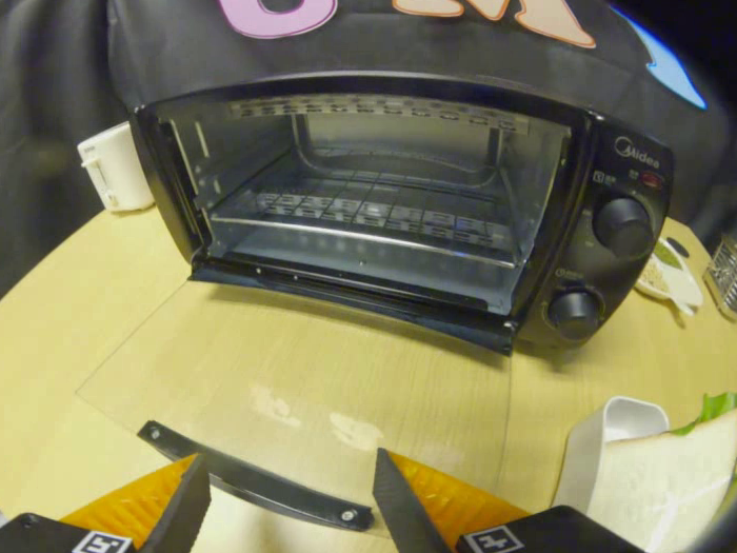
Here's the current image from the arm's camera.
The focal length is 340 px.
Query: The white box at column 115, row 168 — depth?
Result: ~38.2 cm.
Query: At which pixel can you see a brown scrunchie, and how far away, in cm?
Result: Not in the image.
